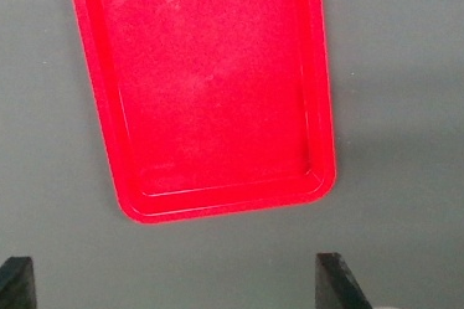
**Question:** Distance from the jaw tips to the red tray seen at (204, 68) along the approach axis?
**Answer:** Roughly 41.1 cm.

**Question:** What's the planar correction from the current tool axis to the red tray seen at (204, 68)?
**Answer:** 0.6 cm to the right; 6.9 cm up.

